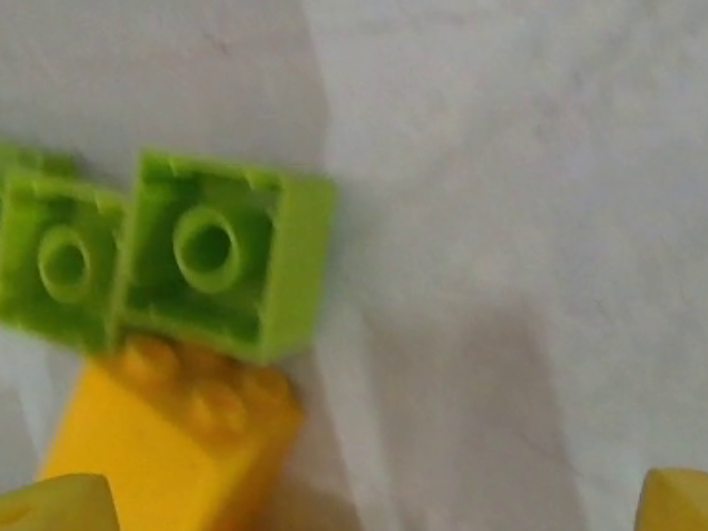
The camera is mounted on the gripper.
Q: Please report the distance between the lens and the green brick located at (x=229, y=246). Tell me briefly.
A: 13.5cm.
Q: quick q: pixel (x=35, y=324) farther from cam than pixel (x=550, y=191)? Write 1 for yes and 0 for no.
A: 1
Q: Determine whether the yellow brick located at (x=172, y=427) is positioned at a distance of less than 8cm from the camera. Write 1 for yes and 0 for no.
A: 0
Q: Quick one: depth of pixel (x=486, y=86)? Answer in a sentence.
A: It's 13.2cm away.
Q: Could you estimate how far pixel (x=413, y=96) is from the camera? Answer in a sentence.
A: It's roughly 13.7cm from the lens.
